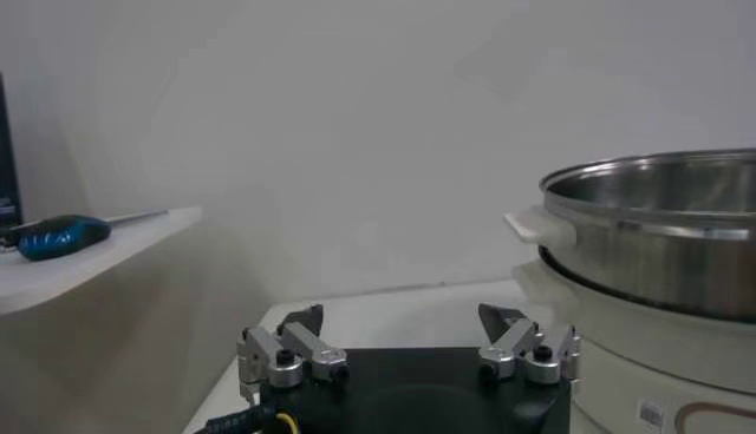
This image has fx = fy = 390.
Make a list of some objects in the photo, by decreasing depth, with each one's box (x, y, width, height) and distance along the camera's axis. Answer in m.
black monitor: [0, 73, 21, 155], 0.546 m
blue screwdriver: [0, 210, 168, 52], 0.411 m
white electric cooker: [514, 261, 242, 173], 0.291 m
stainless steel steamer pot: [506, 149, 250, 174], 0.255 m

